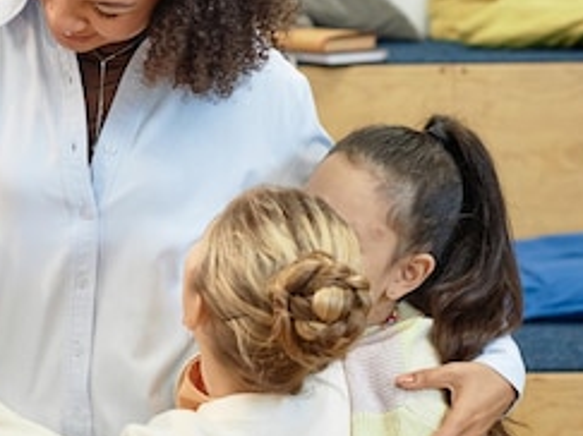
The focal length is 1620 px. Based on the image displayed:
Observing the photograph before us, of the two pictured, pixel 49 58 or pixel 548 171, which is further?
pixel 548 171

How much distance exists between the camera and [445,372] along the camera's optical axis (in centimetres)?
161

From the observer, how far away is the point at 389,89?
10.8 feet

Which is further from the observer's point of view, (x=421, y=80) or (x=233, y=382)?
(x=421, y=80)

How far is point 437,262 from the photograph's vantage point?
5.49ft

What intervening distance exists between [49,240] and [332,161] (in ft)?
0.96

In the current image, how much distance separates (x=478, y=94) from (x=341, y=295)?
76.4 inches

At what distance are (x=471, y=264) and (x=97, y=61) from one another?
434 mm

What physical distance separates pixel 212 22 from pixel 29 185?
9.1 inches

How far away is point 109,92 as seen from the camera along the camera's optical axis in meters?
1.56

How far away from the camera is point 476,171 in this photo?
1682mm

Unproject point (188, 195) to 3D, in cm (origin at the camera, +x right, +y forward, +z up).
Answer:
(-10, 154, 2)

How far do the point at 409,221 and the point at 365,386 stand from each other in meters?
0.17

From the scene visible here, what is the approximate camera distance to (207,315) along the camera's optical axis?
145 cm

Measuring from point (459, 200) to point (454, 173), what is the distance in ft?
0.09

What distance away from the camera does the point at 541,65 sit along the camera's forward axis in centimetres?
327

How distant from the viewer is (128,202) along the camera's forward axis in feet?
4.98

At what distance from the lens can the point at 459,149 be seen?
169 cm

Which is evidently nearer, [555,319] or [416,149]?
[416,149]

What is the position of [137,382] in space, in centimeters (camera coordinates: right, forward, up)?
(-15, 154, -16)

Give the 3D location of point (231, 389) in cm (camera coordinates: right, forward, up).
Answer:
(-5, 147, -16)
